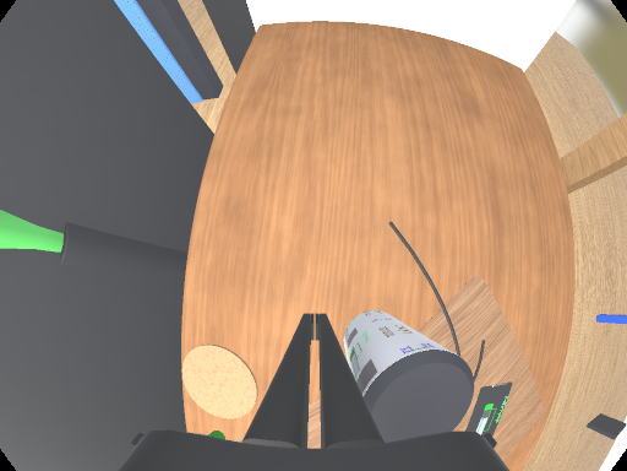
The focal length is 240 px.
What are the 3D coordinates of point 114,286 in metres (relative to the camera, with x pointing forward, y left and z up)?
(0.356, 0.410, -0.105)

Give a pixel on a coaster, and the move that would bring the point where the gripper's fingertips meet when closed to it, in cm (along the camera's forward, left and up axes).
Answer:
(219,382), offset (3.6, 9.7, -8.9)

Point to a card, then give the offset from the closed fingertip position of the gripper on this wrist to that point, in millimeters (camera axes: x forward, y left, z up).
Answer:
(489, 409), offset (7, -207, -143)

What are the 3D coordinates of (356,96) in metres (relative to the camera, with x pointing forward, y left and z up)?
(0.248, -0.053, 0.168)

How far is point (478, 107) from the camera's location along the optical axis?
237mm

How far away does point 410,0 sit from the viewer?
8.41 inches

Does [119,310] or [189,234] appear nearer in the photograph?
[119,310]

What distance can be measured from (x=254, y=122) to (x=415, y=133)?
0.617ft

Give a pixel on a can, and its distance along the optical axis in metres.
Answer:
(407, 377), 0.073 metres

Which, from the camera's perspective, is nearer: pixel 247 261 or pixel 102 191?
pixel 247 261

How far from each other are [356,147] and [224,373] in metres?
0.271

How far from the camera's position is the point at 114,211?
1.154 ft

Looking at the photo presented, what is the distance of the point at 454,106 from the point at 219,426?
1.594 feet

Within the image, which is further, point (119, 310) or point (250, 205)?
point (119, 310)

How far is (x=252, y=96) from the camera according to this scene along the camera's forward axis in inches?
10.20

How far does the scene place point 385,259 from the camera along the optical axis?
0.698ft

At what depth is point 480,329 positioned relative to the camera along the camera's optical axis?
191 millimetres

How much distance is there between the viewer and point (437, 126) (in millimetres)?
234

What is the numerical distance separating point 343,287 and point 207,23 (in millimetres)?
2537

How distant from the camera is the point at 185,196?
607mm
